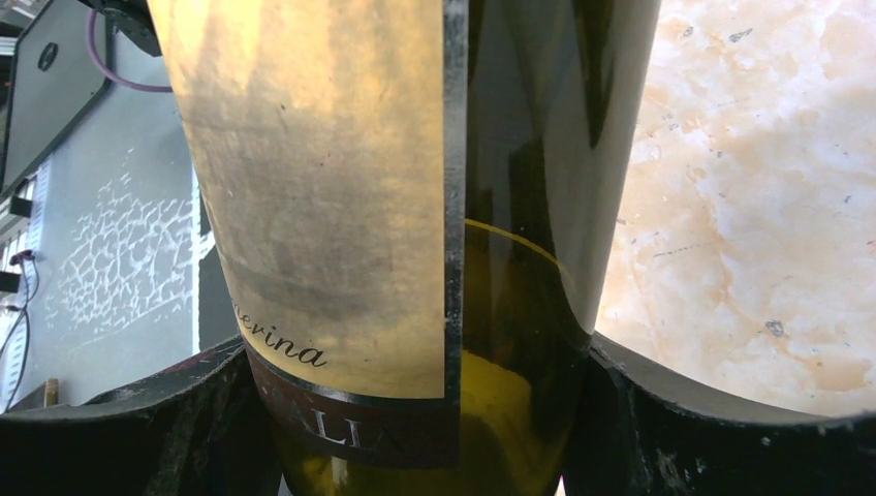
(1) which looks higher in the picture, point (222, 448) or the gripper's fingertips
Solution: The gripper's fingertips are higher in the picture.
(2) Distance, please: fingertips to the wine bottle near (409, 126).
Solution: Around 10.2 cm to the wine bottle near (409, 126).
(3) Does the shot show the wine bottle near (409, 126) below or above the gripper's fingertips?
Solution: In the shot, the wine bottle near (409, 126) is above the gripper's fingertips.
